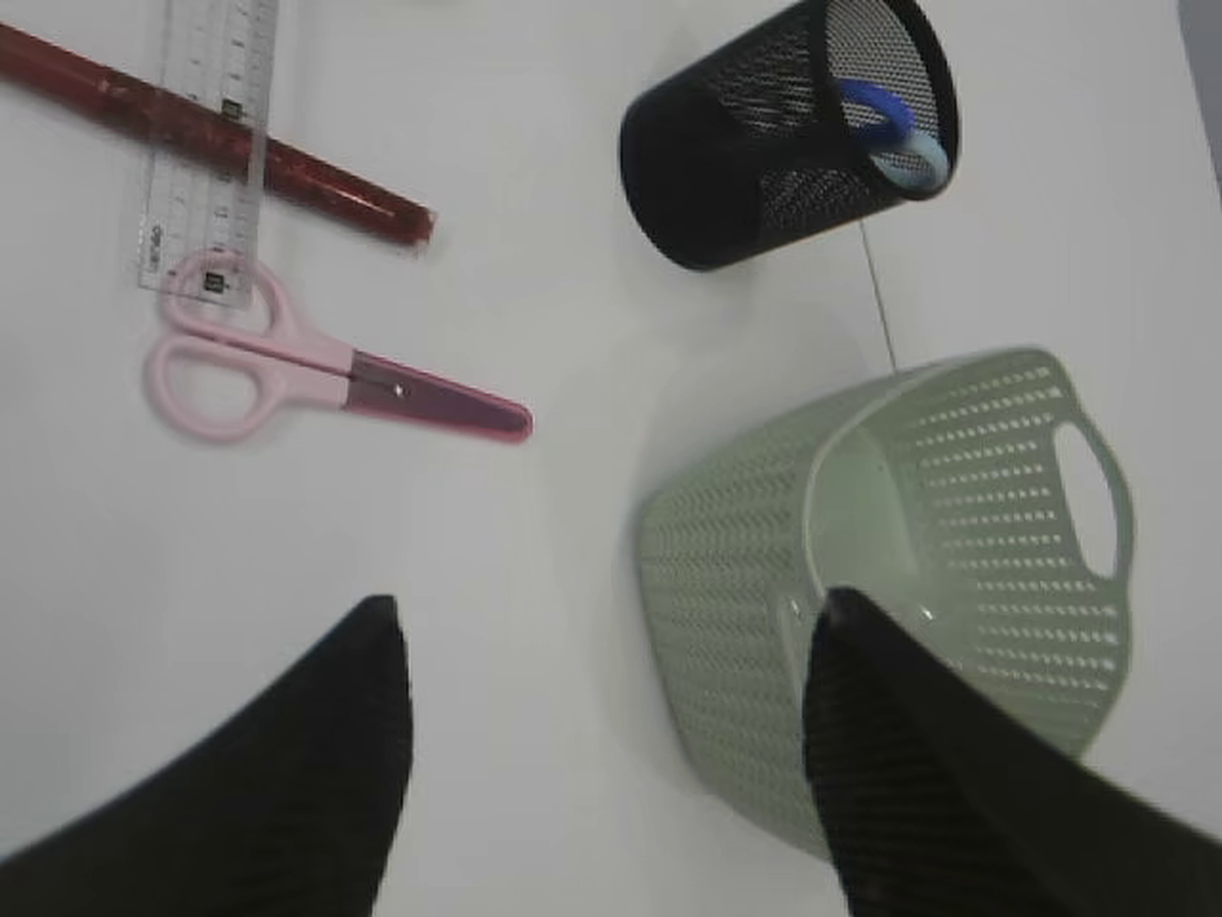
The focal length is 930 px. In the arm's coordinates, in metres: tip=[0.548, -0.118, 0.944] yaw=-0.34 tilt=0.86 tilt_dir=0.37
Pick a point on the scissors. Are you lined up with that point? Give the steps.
Scissors: at (316, 375)
Spot straight below the gripper: (164, 565)
Offset right in the image ≈ 0.039 m
Offset up in the image ≈ 0.053 m
Image right, in the arm's axes = (cos(yaw), sin(yaw)) = (cos(-0.34), sin(-0.34)) = (0.943, -0.333)
Image up, in the arm's axes = (-sin(yaw), cos(yaw)) = (0.333, 0.943)
Move = offset right × image right + offset up × image up = 0.039 × (0.943, -0.333) + 0.053 × (0.333, 0.943) = (0.054, 0.037) m
Goal = tip + move = (0.548, -0.118) + (0.054, 0.037) = (0.602, -0.081) m
Distance to move = √(0.054² + 0.037²) = 0.065 m
Lined up (within 0.02 m)? 0.065 ≥ 0.02, so no
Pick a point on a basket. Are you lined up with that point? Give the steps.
Basket: at (898, 574)
Spot straight below the gripper: (164, 565)
Offset right in the image ≈ 0.332 m
Offset up in the image ≈ -0.021 m
Image right, in the arm's axes = (cos(yaw), sin(yaw)) = (cos(-0.34), sin(-0.34)) = (0.943, -0.333)
Image up, in the arm's axes = (-sin(yaw), cos(yaw)) = (0.333, 0.943)
Move = offset right × image right + offset up × image up = 0.332 × (0.943, -0.333) + (-0.021) × (0.333, 0.943) = (0.306, -0.130) m
Goal = tip + move = (0.548, -0.118) + (0.306, -0.130) = (0.854, -0.248) m
Distance to move = √(0.306² + (-0.130)²) = 0.332 m
Lined up (within 0.02 m)? 0.332 ≥ 0.02, so no
